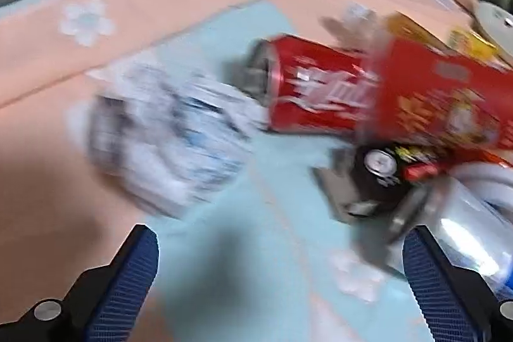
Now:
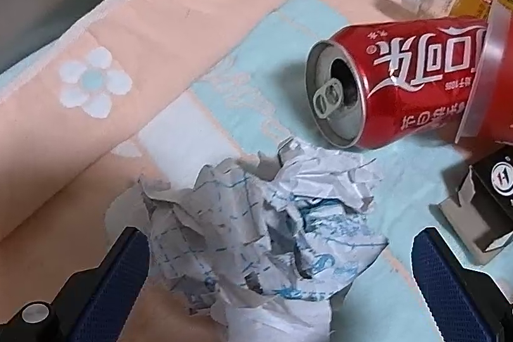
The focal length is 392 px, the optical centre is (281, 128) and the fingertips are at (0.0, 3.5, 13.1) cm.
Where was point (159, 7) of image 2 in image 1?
out of view
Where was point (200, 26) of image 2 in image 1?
[175, 3]
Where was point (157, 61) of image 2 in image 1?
[137, 19]
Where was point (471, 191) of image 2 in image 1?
[350, 166]
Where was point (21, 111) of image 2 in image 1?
[29, 27]
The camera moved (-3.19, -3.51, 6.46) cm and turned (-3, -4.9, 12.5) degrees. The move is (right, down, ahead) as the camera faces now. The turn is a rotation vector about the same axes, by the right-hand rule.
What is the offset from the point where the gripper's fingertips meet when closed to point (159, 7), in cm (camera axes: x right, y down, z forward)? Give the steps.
Match in image 1: out of view, so can't triangulate
Estimated depth: about 22.7 cm
Right of the camera: about -7.6 cm
Down from the camera: about -7.5 cm
Offset = (right, down, depth) - fingertips = (-7.6, -7.5, 22.7) - (0.0, 3.5, 13.1) = (-7.6, -11.0, 9.6) cm
Would the fingertips close on that exact spot? no
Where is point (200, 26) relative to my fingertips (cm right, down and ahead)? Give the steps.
Match in image 1: (175, 3)
Lens distortion: too large to triangulate
Estimated depth: about 23.9 cm
Right of the camera: about -5.1 cm
Down from the camera: about -6.5 cm
Offset = (right, down, depth) - fingertips = (-5.1, -6.5, 23.9) - (0.0, 3.5, 13.1) = (-5.1, -10.0, 10.8) cm
Would the fingertips close on that exact spot? no
